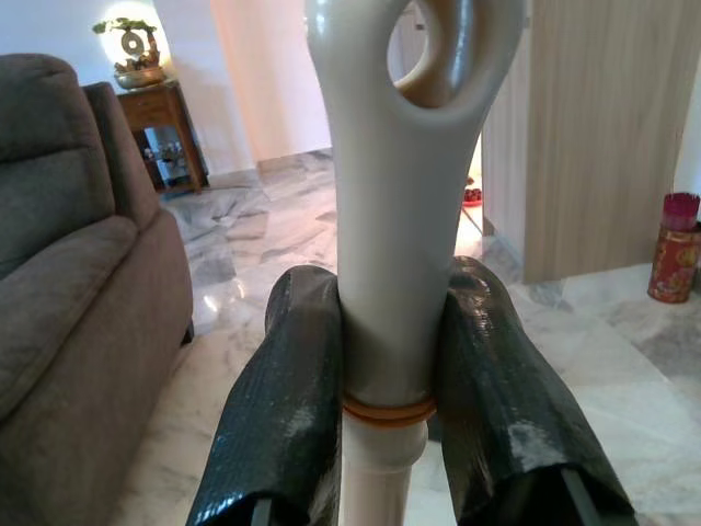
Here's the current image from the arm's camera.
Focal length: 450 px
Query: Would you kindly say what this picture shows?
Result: A gripper with two dark, shiny fingers is holding a pale handle with a hole near its top, inside a home with a marble-patterned floor.
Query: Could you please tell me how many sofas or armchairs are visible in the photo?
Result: Just one.
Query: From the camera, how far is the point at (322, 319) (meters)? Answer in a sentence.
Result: The distance from the camera to the point at (322, 319) is 0.076 m.
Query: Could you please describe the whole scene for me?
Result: Two dark gripper fingers hold a pale handle with an orange-brown band in a room with a glossy, marble-patterned floor. A grey-brown upholstered seat is on the left, with a small wooden table and a lit ornament behind it. On the right are a light wood panel and a red container holding thin red sticks.
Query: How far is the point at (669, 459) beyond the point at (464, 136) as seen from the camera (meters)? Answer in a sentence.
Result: Along the viewing axis, the point at (669, 459) lies beyond the point at (464, 136) by 0.850 m.
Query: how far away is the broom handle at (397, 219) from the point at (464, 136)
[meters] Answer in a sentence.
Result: The estimated distance from the broom handle at (397, 219) to the point at (464, 136) is 0.016 m.
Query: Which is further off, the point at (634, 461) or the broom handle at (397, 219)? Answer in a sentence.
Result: Of the point at (634, 461) and the broom handle at (397, 219), the one with the larger depth is the point at (634, 461).
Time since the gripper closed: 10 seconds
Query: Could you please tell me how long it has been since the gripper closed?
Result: It has been 10 seconds since the gripper closed.
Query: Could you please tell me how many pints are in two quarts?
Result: Four pints.
